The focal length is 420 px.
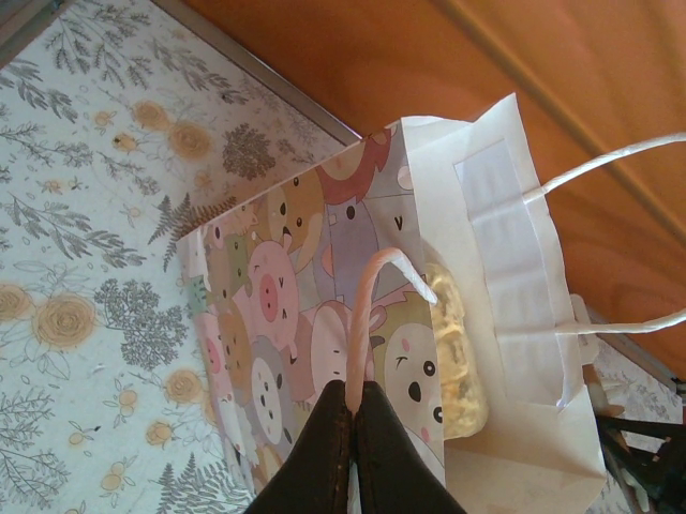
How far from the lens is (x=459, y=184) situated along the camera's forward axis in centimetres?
23.2

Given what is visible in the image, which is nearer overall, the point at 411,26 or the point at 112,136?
the point at 112,136

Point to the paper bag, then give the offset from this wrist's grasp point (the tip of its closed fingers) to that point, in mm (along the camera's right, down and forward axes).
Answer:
[515,246], offset (89, -38, 125)

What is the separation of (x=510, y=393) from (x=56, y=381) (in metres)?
0.320

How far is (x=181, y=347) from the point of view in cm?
36.2

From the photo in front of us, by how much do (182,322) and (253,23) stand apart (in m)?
0.330

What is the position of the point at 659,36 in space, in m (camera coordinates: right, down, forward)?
(0.262, -0.182, 0.344)

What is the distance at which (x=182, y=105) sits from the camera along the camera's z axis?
1.348 feet

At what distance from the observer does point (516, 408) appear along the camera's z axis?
0.230 meters

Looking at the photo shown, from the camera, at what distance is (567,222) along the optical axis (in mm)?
566

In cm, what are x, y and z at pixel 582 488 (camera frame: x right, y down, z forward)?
(11.4, 11.1, 19.7)

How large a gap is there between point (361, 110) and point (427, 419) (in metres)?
0.436

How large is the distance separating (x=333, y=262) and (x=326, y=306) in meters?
0.021

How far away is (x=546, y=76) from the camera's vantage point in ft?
1.322

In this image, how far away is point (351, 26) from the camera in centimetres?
42.4

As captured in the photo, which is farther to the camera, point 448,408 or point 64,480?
point 64,480

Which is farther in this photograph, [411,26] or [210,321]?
[411,26]

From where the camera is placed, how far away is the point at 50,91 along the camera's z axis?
0.352 m
